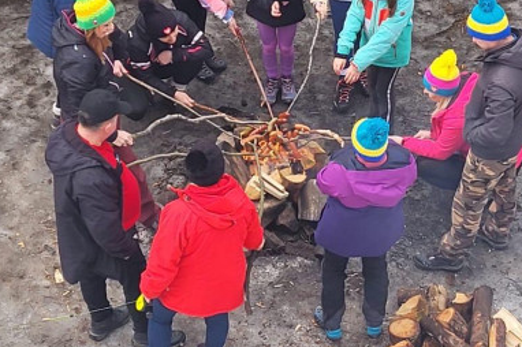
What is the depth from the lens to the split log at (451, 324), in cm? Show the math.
Opposite edges: (438, 313), (466, 339)
Physical span parallel to the image plane ≈ 21.1 cm
Span in pixels = √((466 - 438)² + (339 - 313)²) = 38 px
Focal length ≈ 1160 px
Distance = focal length · physical span / span in pixels = 1160 · 21.1 / 38 = 644.1 cm
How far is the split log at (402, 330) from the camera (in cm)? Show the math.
Opposite edges: (388, 329), (420, 329)
Physical span parallel to the image plane ≈ 17.9 cm
Span in pixels = 420 - 388 = 32 px
Distance = focal length · physical span / span in pixels = 1160 · 17.9 / 32 = 648.9 cm
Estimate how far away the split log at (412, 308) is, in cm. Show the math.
Opposite edges: (394, 312), (426, 312)
Physical span parallel to the image plane ≈ 17.5 cm
Span in pixels = 426 - 394 = 32 px
Distance = focal length · physical span / span in pixels = 1160 · 17.5 / 32 = 634.4 cm
